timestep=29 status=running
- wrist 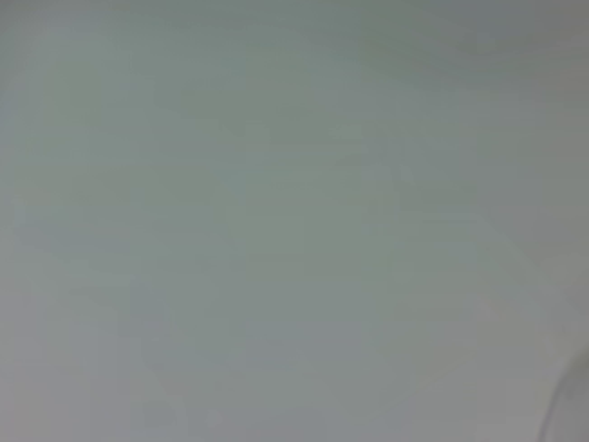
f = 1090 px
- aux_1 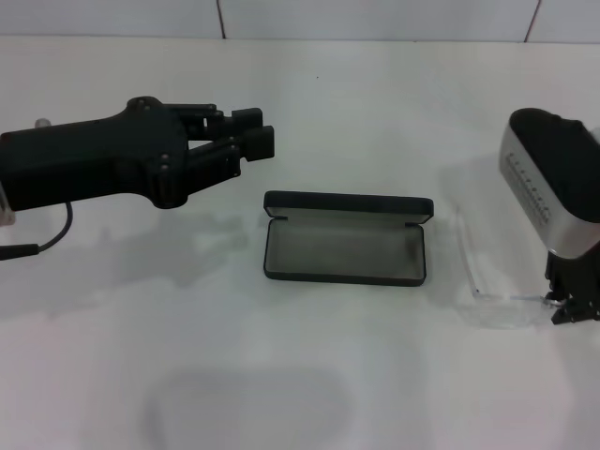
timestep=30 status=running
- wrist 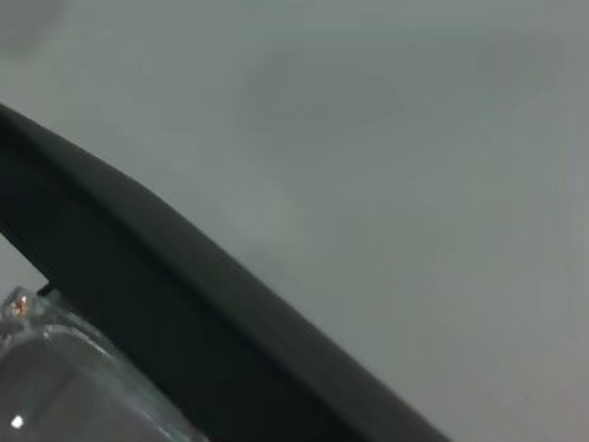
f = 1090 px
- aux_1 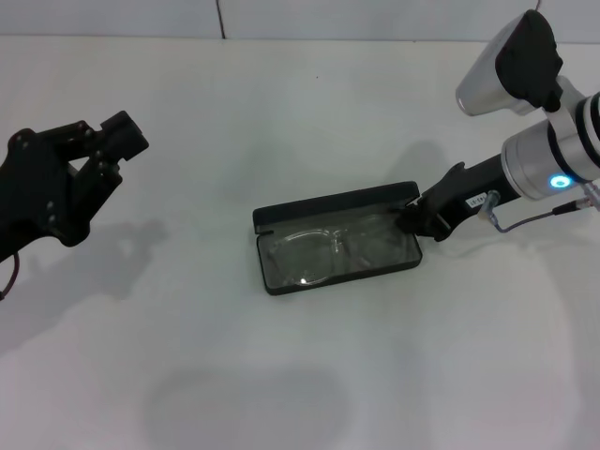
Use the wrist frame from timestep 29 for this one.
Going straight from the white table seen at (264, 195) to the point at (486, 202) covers 0.045 m.
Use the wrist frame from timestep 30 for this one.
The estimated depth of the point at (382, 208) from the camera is 0.280 m.
